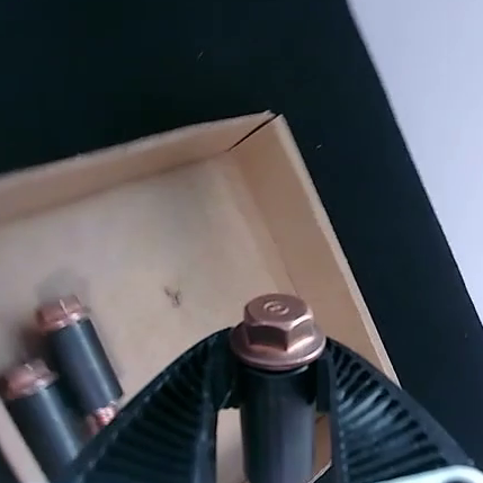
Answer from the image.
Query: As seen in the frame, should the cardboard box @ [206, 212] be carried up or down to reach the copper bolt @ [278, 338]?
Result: Down
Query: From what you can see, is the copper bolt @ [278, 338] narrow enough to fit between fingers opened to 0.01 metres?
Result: No
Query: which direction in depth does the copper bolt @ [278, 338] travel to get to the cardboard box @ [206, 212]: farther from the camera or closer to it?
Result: Farther
